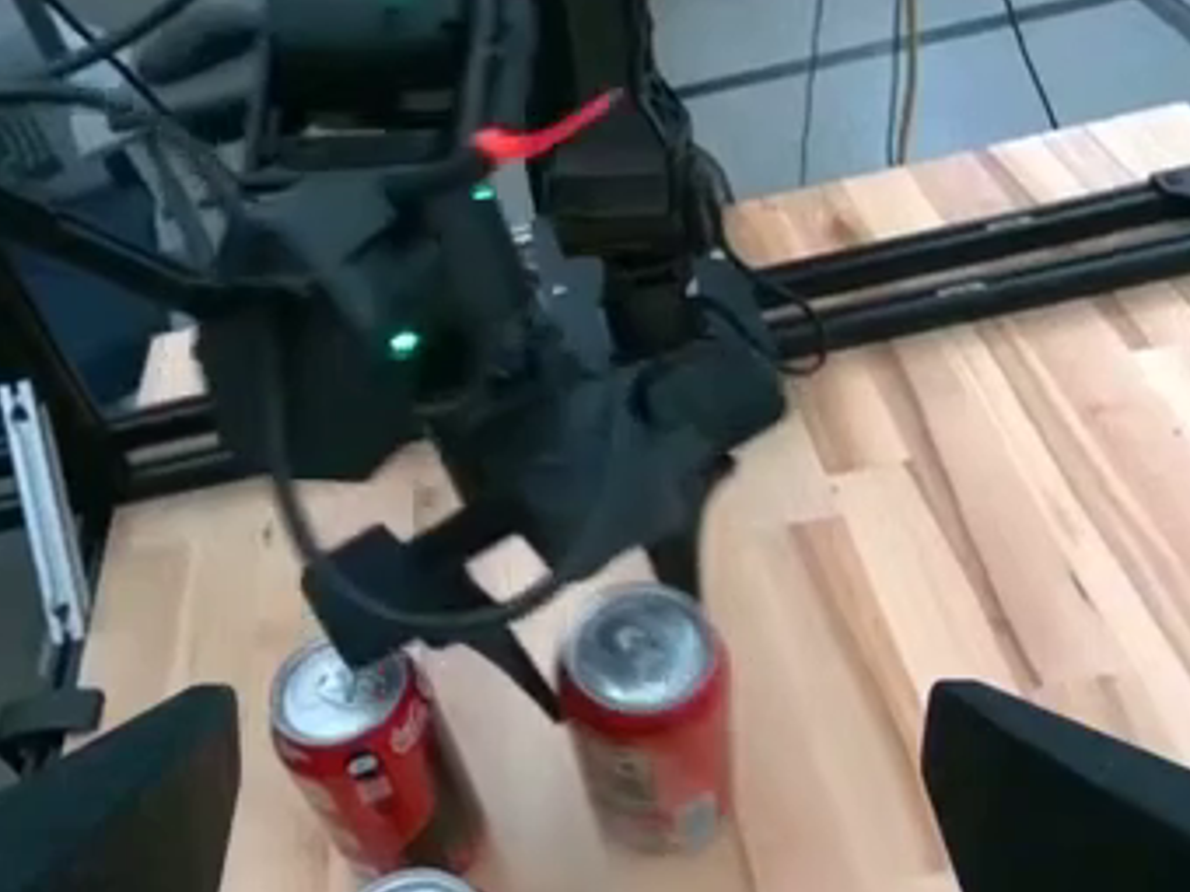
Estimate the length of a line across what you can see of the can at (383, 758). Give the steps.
Real span ≈ 6.0 cm
Opposite edges: (306, 794), (446, 730)
Span in pixels = √((446 − 306)² + (794 − 730)²) = 154 px
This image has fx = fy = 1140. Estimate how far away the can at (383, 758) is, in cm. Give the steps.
Distance = focal length × real span ÷ span in pixels = 1140 × 6.0 ÷ 154 = 44.4 cm
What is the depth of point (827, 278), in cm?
72.3
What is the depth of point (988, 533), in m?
0.57
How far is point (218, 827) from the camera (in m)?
0.10
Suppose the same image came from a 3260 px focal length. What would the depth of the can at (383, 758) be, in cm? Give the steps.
Distance = focal length × real span ÷ span in pixels = 3260 × 6.0 ÷ 154 = 127.0 cm
